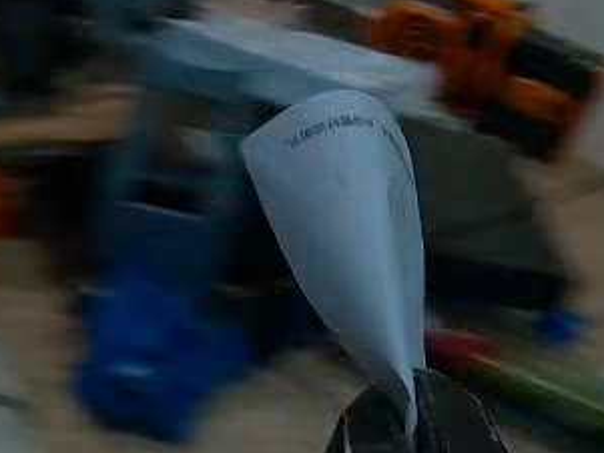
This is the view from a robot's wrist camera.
**Guess how far the surface at [314, 211] is from the lens. Give it in centimeters. Return JSON.**
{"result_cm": 11.0}

**From the camera, how far is the surface at [239, 449]? Give it in centimeters. Return JSON.**
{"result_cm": 27.5}

**The surface at [199, 337] or the surface at [19, 437]: which one is nearer the camera? Return JSON.**
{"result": "surface at [19, 437]"}

**Which one is closer up, the surface at [189, 201] or the surface at [291, 139]? Return JSON.**
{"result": "surface at [291, 139]"}

**Say the depth of the surface at [590, 419]. Give it in centimeters. Return JSON.**
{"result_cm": 32.5}

**The surface at [239, 449] is how far from the surface at [199, 337]? Give it in centimeters. Return JSON.**
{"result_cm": 4.4}

**How far apart, point to point, are the surface at [590, 419] and the surface at [291, 139]? Give it in centimeters. Return JSON.**
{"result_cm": 25.7}

